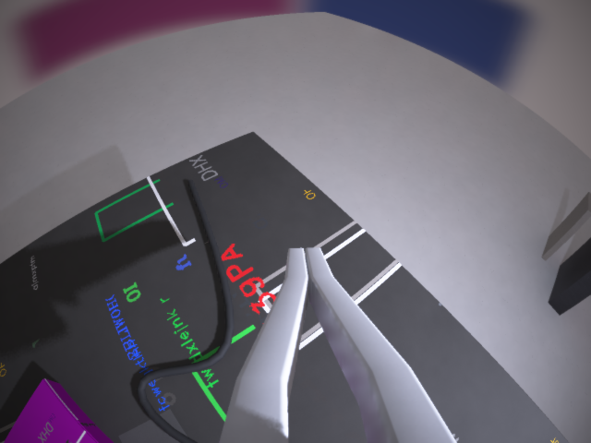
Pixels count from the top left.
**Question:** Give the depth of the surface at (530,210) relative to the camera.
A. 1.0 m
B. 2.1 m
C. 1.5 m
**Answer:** C

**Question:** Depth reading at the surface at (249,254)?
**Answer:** 0.2 m

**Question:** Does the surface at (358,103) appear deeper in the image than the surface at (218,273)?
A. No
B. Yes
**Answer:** B

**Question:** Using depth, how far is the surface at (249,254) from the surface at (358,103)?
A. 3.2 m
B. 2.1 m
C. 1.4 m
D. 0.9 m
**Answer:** B

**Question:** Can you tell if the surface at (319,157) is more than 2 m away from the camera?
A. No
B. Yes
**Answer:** A

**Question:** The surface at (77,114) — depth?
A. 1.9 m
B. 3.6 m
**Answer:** A

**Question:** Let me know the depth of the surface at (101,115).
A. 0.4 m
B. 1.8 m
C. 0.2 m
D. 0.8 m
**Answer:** B

